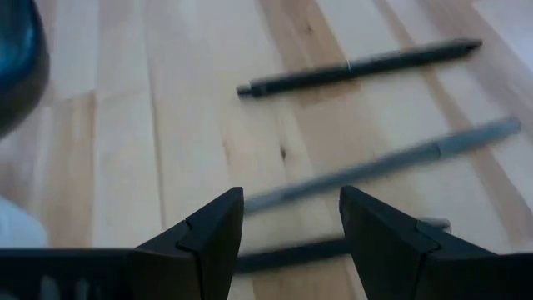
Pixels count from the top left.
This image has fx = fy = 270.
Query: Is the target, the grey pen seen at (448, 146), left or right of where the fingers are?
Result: Right.
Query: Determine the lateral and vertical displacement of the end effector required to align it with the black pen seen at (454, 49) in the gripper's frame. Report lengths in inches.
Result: 3.9 in to the right / 2.3 in up.
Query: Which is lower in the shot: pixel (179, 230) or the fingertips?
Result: Pixel (179, 230).
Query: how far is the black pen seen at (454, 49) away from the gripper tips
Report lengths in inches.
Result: 5.4 in.
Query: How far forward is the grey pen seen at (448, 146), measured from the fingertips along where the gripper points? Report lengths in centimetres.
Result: 3.6 cm.
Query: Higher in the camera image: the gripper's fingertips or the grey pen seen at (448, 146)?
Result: The grey pen seen at (448, 146).
